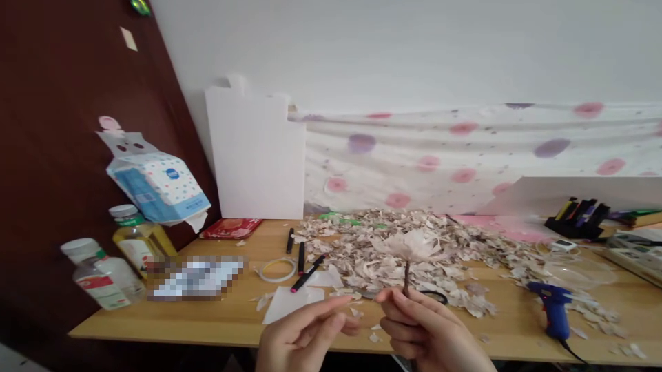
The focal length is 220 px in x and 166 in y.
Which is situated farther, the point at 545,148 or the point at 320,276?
the point at 545,148

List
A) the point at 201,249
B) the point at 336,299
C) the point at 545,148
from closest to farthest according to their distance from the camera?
the point at 336,299, the point at 201,249, the point at 545,148

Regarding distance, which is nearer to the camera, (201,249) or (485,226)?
(201,249)

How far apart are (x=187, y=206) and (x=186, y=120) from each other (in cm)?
36.2

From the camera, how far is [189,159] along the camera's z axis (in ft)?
2.32

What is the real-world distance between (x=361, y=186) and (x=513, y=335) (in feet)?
2.07

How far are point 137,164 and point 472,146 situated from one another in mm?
906

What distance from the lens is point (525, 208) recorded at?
801mm

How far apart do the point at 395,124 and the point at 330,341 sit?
73.4cm

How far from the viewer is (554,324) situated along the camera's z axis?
0.34 meters

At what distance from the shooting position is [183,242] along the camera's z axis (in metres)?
0.67

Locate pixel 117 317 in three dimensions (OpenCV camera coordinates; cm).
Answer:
(-38.9, 32.1, 37.9)

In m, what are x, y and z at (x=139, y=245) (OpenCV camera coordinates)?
(-0.421, 0.176, 0.480)

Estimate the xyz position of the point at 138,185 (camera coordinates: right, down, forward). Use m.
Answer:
(-0.413, 0.003, 0.488)

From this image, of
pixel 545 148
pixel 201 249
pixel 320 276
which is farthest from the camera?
pixel 545 148

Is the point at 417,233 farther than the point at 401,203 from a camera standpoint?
No

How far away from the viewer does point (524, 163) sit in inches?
29.19

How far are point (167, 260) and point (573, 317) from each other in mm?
917

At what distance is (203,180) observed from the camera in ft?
2.49

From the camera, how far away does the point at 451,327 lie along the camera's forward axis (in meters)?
0.17

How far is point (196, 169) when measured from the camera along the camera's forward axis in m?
0.73

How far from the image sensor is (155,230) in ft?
1.72

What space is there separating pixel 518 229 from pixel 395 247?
0.78m
